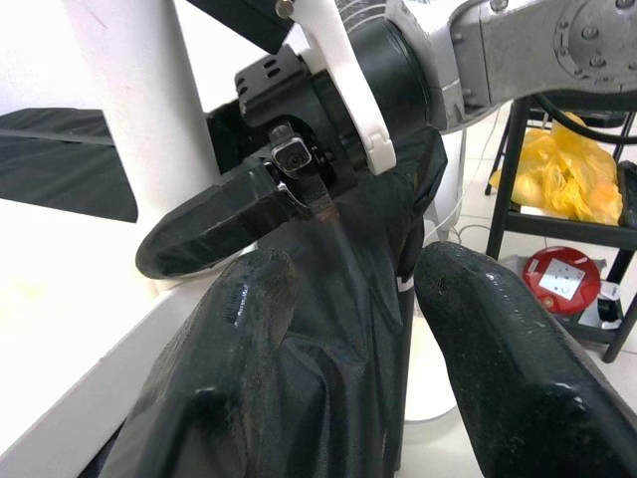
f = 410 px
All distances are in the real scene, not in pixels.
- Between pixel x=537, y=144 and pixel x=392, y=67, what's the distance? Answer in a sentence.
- The straight-line distance between pixel x=537, y=144 and pixel x=392, y=67 is 833 mm.
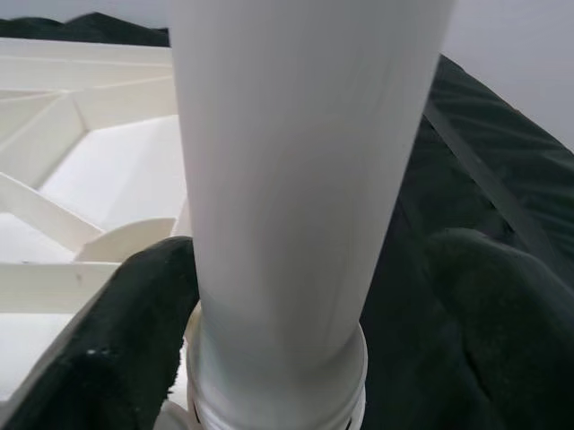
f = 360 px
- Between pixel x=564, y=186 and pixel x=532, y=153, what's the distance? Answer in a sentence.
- The straight-line distance between pixel x=564, y=186 and pixel x=532, y=153 is 40 mm.
